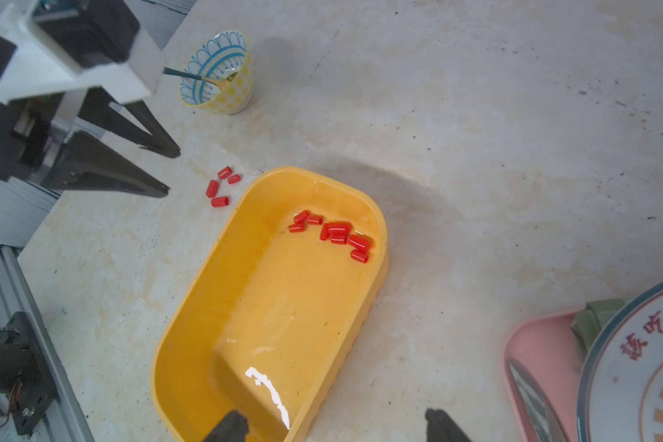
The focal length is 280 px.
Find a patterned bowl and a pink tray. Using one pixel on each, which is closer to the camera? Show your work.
Patterned bowl: pixel (221, 57), depth ≈ 42.3 cm
Pink tray: pixel (539, 345), depth ≈ 21.4 cm
Depths: 21.4 < 42.3
Closer: pink tray
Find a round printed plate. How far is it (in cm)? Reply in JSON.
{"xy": [661, 383], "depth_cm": 17.4}
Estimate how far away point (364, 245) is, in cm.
28.8
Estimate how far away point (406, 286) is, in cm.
26.8
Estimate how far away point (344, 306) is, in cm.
28.3
